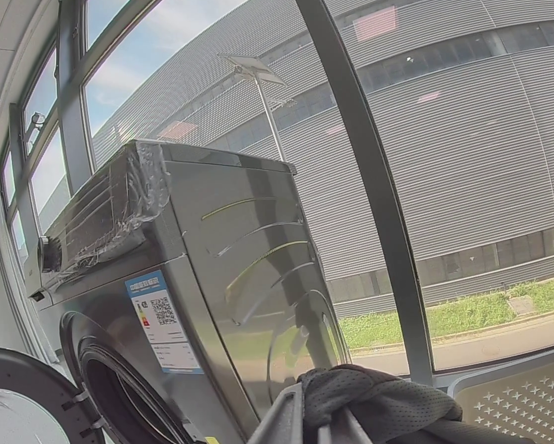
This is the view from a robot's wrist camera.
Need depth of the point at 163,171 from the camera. About 25.4 cm.
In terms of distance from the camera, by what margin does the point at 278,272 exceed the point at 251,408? Estimated 15.3 cm.
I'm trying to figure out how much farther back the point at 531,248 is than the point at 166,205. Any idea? About 30.0 cm further away.
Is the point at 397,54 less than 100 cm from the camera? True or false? true
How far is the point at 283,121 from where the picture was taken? Somewhere near 84.5 cm.
